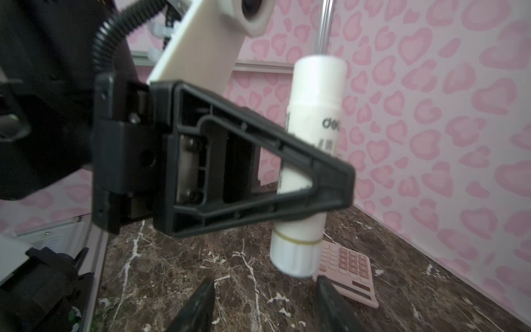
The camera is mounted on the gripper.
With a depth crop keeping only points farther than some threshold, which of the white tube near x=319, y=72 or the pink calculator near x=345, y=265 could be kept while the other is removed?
the pink calculator
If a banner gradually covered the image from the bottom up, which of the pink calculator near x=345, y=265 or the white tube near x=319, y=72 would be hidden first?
the pink calculator
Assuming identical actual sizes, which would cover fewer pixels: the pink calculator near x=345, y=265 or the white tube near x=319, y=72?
the pink calculator
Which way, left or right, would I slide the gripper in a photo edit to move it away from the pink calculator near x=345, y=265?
left
